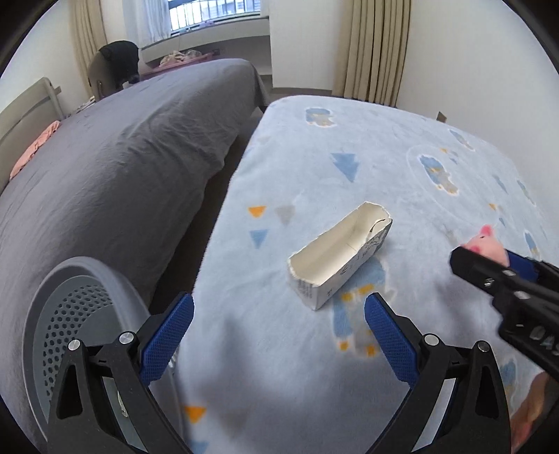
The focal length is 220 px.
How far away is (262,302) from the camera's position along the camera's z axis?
0.484 feet

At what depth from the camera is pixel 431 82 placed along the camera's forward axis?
0.80 metres

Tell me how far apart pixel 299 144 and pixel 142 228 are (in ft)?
1.06

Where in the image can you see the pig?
(489, 244)

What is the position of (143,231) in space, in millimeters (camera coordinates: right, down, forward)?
(-266, -4, 355)

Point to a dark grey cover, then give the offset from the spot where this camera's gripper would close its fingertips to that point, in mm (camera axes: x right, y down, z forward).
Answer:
[122,157], offset (-286, -174, 164)

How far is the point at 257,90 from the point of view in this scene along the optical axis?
0.83 meters

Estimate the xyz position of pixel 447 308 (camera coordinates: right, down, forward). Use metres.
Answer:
(0.143, 0.064, 0.133)

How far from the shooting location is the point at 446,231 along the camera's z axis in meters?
0.18

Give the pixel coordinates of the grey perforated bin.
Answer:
[70,314]

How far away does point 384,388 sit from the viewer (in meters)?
0.10

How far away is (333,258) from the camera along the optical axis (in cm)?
12.6

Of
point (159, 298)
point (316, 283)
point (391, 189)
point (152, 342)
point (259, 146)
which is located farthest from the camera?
point (159, 298)

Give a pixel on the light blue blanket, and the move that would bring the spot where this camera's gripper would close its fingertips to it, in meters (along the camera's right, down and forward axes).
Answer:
(349, 147), offset (0.094, -0.152, 0.131)

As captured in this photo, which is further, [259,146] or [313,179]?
[259,146]

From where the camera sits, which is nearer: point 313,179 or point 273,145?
point 313,179

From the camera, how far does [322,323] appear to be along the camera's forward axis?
0.14m

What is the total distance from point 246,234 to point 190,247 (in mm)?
467

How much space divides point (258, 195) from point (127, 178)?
0.908ft

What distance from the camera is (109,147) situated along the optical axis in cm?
28.1

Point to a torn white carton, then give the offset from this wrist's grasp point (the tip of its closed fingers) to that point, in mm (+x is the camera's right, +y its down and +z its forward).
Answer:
(339, 258), offset (36, -20, -5)
